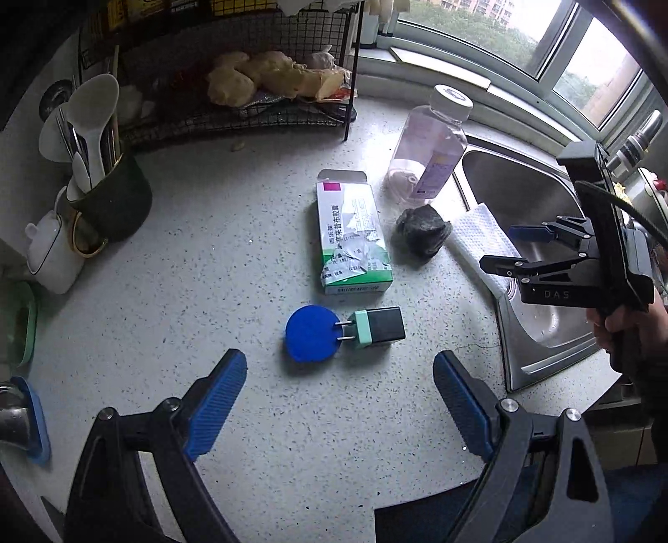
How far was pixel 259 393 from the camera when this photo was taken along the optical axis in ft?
0.66

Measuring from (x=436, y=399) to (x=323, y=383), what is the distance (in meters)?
0.11

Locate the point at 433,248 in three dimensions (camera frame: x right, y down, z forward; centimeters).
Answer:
(9.7, -3.2, 24.4)

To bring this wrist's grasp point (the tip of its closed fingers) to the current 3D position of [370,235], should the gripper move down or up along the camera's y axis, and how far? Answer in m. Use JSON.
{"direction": "up", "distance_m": 0.077}

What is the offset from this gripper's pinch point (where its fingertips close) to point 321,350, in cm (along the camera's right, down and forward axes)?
(-1.4, 2.3, 7.2)

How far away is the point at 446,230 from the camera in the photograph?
0.778 feet

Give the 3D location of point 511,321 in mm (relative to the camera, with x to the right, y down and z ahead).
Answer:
(198, 47, 238)

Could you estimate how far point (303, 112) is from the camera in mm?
285

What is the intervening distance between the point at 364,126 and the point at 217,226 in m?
0.27

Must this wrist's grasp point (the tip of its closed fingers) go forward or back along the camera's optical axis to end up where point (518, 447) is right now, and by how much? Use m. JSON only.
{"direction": "back", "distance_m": 0.082}

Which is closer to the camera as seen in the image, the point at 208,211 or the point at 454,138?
the point at 454,138

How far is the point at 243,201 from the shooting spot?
269mm

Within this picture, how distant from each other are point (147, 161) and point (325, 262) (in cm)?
33.3

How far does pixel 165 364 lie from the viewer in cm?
19.5

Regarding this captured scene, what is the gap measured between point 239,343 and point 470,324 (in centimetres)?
23.6

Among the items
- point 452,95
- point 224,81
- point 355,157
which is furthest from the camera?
point 355,157

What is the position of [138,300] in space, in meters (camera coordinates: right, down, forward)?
(-0.216, 0.022, 0.212)

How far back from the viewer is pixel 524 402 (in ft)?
0.71

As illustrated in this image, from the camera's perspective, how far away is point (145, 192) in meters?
0.23

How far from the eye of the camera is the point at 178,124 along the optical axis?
0.831ft

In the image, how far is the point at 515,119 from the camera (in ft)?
1.22

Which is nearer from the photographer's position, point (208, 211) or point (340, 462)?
point (340, 462)

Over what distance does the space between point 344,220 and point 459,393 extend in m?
0.19

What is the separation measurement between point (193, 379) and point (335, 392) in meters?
0.13

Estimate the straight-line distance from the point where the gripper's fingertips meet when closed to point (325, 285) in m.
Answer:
0.09

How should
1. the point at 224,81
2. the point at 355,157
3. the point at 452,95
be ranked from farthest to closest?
1. the point at 355,157
2. the point at 224,81
3. the point at 452,95

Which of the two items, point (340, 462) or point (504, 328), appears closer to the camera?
point (340, 462)
